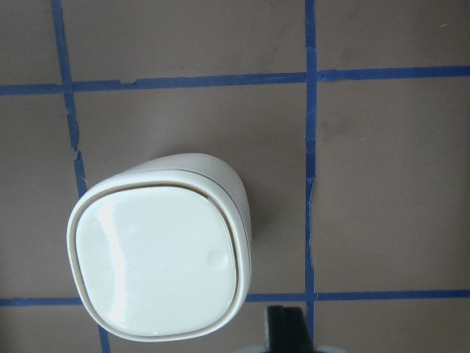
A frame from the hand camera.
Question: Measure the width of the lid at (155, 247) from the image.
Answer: 11.4 centimeters.

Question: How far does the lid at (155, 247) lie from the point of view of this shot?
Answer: 26.8 centimeters.

